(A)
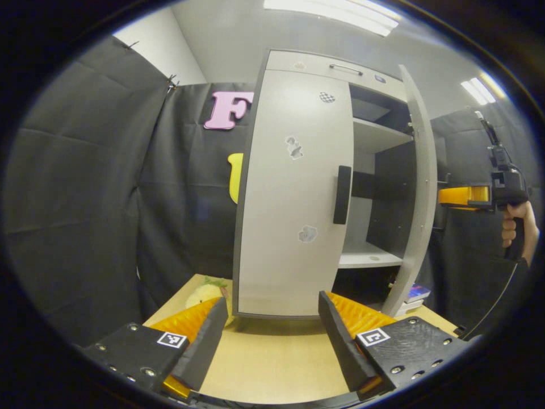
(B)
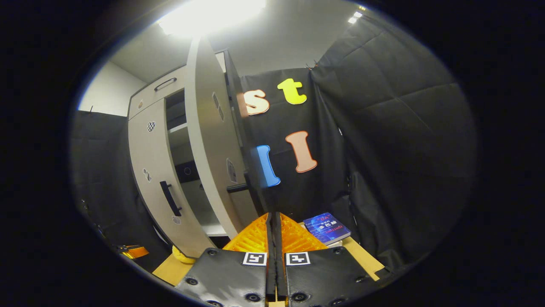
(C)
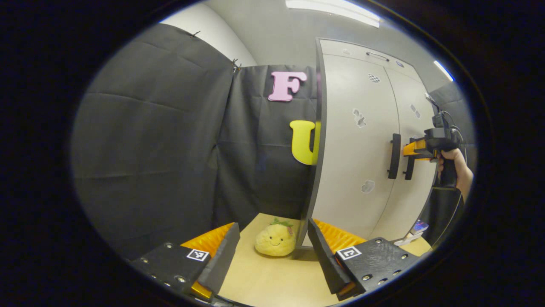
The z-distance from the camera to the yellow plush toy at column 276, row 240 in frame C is 44.8 centimetres.
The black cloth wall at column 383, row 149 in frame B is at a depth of 53.4 centimetres.
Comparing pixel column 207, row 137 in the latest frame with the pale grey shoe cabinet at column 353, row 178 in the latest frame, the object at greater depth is pixel column 207, row 137 in the latest frame.
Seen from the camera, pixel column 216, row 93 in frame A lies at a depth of 90.2 centimetres.
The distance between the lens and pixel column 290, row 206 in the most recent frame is 88.1 centimetres.
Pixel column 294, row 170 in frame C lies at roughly 86.5 centimetres from the camera.
